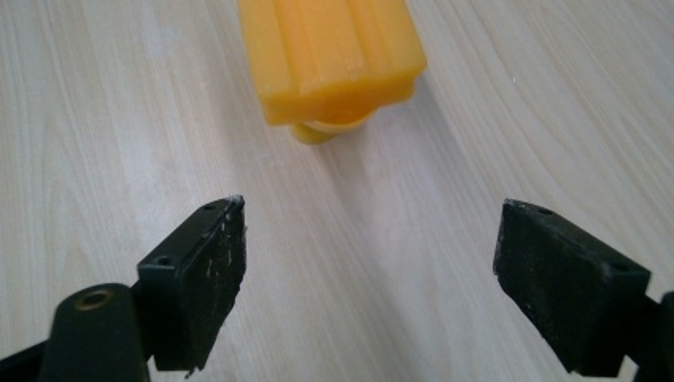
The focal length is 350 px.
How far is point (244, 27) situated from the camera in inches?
5.64

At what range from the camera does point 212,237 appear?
0.076 metres

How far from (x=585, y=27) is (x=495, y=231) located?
0.177m

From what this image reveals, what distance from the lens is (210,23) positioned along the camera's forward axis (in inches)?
9.57

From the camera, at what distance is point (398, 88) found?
14.7cm

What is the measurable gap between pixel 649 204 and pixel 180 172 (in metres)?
0.299

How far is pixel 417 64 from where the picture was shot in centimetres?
14.2

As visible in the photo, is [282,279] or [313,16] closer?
[313,16]

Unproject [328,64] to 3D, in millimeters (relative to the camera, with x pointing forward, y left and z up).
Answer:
(138, 3, 50)

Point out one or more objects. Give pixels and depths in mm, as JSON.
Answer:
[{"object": "toy", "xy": [334, 54], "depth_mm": 139}]

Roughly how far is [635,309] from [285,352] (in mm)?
164

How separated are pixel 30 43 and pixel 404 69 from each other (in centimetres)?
25.7

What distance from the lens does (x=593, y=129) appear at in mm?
234

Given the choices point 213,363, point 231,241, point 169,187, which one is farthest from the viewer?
point 169,187

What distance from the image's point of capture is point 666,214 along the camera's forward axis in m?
0.221

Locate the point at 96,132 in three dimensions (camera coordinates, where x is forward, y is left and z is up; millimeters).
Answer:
(217, 152, 37)

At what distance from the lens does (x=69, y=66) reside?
0.752 feet
